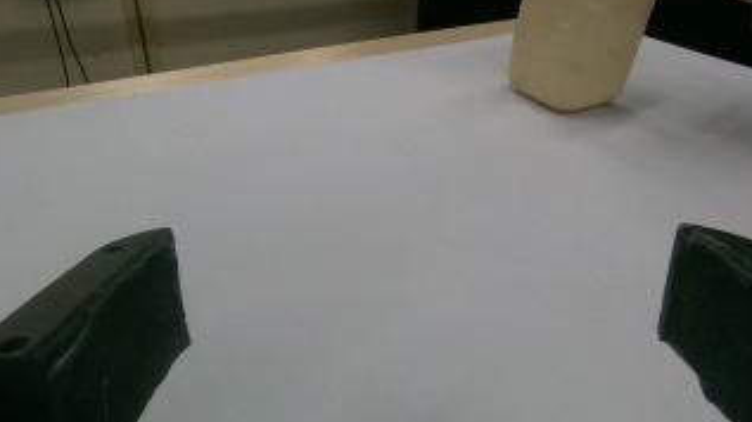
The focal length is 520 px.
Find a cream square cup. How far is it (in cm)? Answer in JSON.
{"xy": [584, 8], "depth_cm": 37.5}
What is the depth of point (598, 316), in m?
0.236
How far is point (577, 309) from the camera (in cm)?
23.9
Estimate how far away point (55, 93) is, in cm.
44.8
